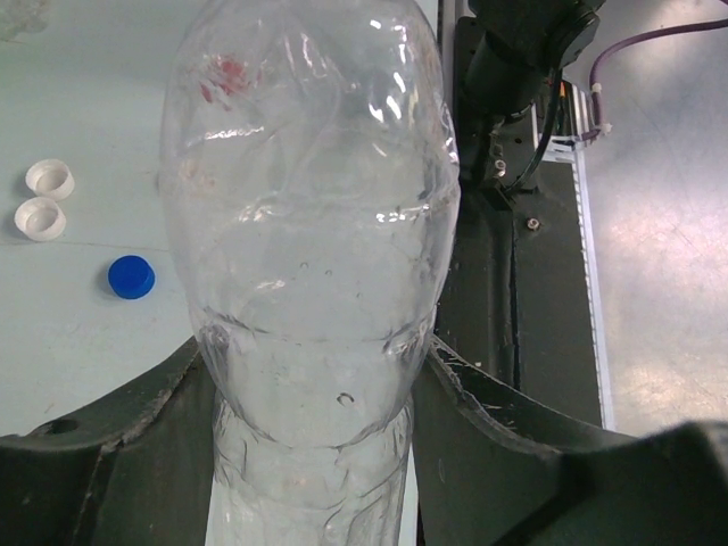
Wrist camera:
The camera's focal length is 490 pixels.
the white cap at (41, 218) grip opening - 3.0 cm
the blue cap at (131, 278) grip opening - 3.1 cm
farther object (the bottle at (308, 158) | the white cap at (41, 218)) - The white cap
